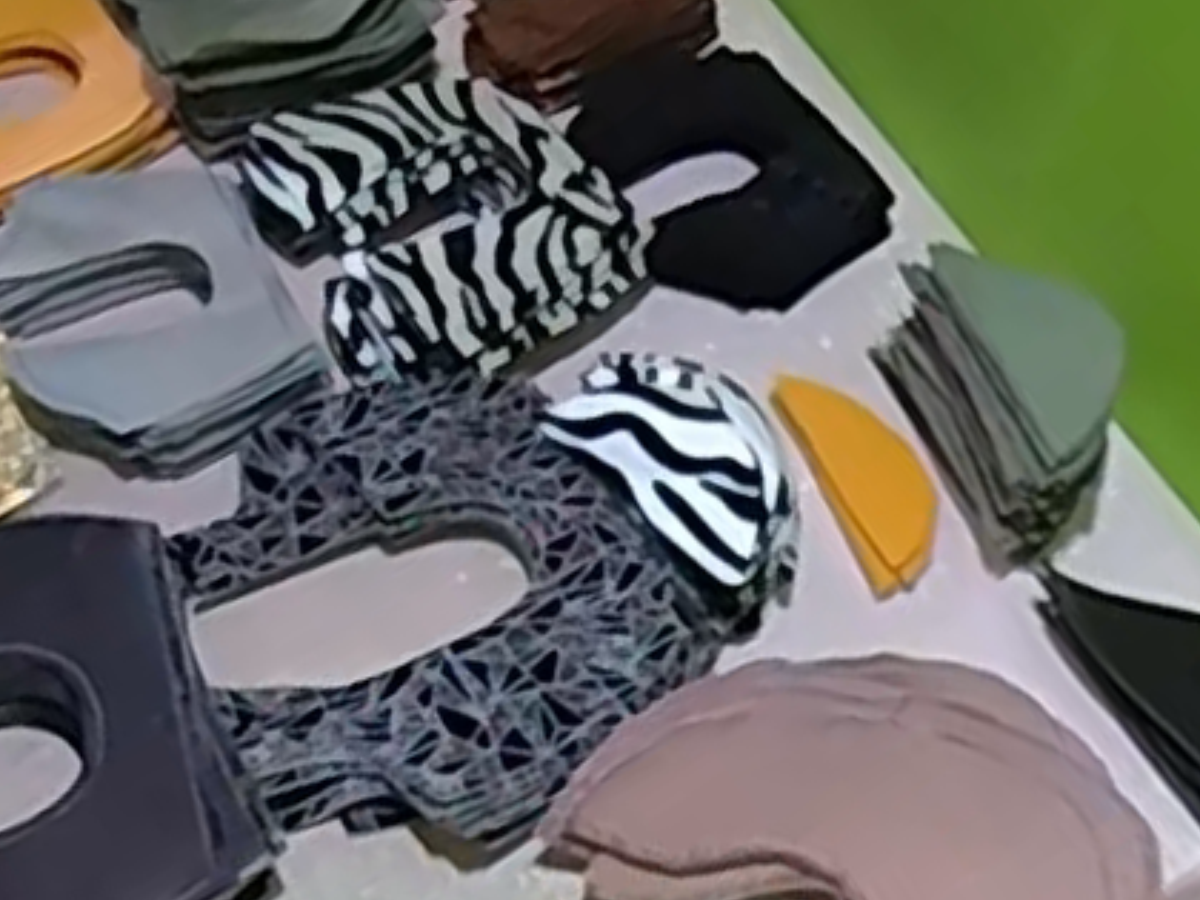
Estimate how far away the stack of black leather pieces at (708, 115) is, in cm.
88.4
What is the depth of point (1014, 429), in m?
0.721
